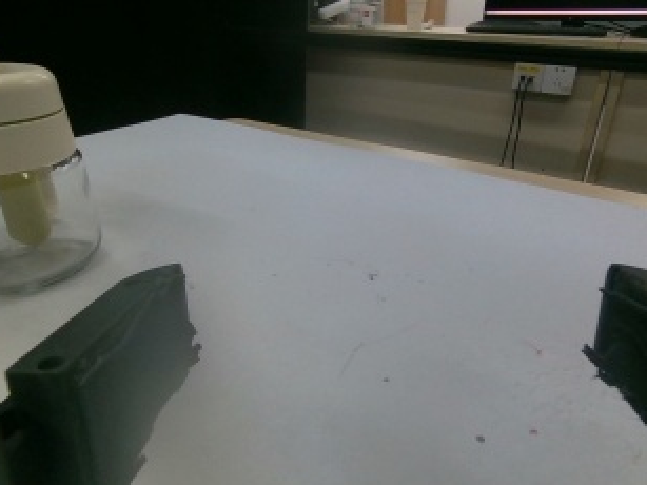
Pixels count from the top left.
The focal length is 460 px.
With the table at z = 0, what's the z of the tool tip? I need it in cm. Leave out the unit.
8.8
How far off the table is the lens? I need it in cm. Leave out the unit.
14.8
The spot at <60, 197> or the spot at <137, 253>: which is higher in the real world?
spot at <60, 197>
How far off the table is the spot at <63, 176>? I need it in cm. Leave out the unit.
6.0
